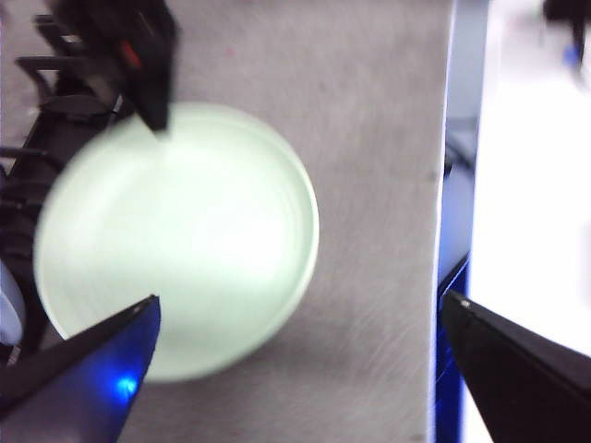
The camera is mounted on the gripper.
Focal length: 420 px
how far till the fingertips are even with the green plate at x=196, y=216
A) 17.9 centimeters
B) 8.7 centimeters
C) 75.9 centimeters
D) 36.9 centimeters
A) 17.9 centimeters
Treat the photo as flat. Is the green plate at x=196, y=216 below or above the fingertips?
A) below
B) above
B) above
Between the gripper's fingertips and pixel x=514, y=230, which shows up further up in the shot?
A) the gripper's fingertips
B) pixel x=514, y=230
B) pixel x=514, y=230
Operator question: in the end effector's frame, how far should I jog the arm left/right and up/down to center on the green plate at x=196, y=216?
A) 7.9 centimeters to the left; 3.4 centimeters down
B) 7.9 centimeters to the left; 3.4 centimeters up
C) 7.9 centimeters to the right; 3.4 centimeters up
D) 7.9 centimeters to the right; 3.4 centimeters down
A) 7.9 centimeters to the left; 3.4 centimeters down
